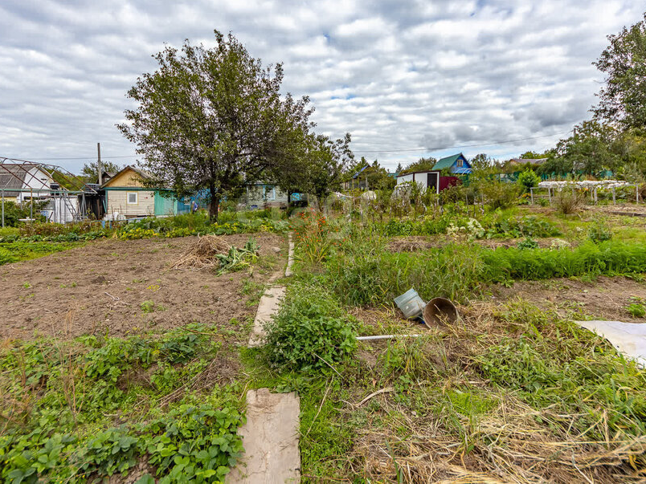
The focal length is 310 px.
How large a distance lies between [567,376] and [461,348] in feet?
2.20

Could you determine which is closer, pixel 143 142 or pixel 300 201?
pixel 143 142

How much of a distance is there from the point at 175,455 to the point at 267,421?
567 mm

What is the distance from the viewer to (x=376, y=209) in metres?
7.10

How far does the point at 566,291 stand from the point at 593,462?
124 inches

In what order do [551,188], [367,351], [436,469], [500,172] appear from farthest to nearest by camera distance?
[500,172]
[551,188]
[367,351]
[436,469]

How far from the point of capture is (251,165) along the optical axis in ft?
34.3

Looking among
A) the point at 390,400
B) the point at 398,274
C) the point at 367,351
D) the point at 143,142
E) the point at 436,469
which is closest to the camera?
the point at 436,469

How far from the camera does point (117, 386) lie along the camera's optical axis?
2052 millimetres

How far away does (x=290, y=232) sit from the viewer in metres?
10.2

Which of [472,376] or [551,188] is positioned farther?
[551,188]

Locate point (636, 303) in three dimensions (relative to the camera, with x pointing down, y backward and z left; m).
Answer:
(0.67, -3.61, -3.41)

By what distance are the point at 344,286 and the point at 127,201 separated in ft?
81.7

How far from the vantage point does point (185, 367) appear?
2.27m

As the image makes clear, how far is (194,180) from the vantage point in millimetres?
9849

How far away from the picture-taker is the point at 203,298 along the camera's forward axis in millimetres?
3767

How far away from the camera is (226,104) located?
29.9 feet

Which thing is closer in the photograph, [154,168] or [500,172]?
[154,168]

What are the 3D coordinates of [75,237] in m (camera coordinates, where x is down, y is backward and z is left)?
(-0.14, -9.60, 8.20)

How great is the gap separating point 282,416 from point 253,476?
1.40 feet

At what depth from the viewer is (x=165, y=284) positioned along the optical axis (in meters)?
4.29

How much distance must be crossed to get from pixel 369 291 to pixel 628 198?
18613 mm

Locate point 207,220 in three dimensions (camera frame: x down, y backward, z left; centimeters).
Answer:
(-79, -1085, 422)
